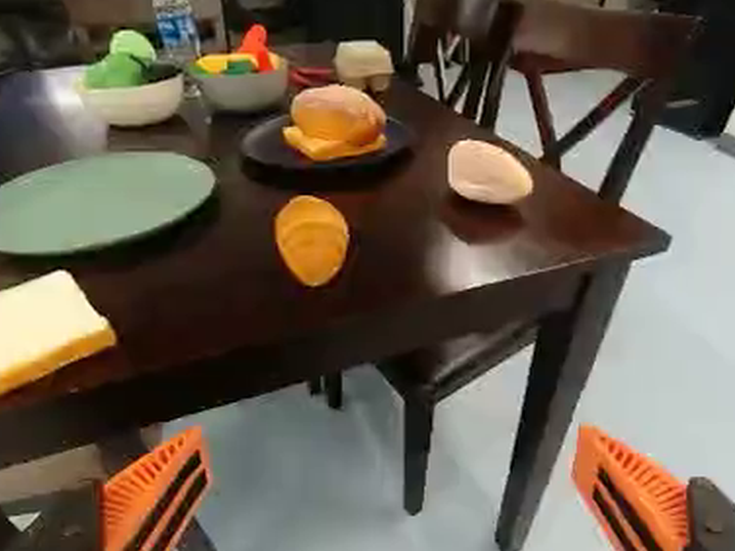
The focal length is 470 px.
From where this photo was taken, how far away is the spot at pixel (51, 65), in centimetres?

248.3

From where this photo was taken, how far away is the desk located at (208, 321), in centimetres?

37.7

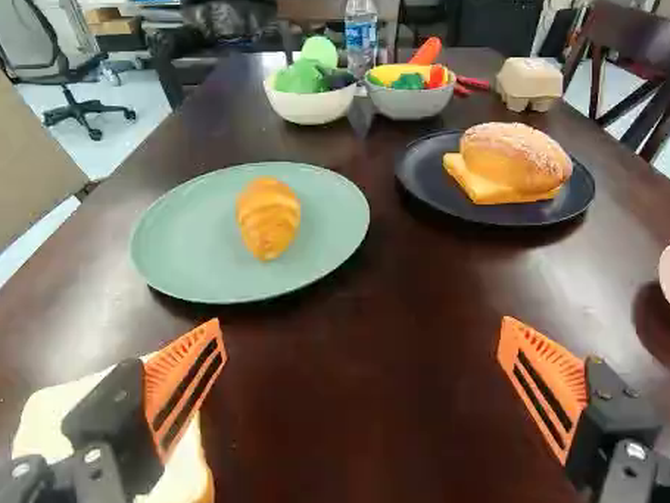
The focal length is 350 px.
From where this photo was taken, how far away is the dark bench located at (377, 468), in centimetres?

20.8

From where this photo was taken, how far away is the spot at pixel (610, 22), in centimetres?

69.6

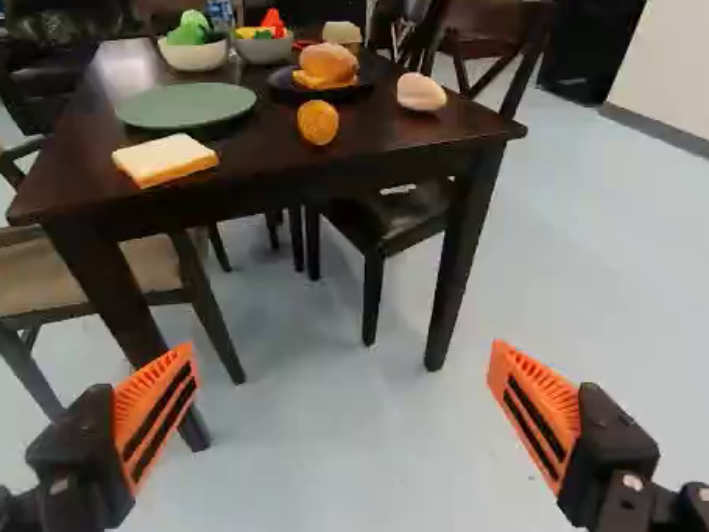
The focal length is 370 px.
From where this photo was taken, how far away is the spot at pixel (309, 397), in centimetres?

102.5

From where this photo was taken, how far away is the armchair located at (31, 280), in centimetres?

76.1

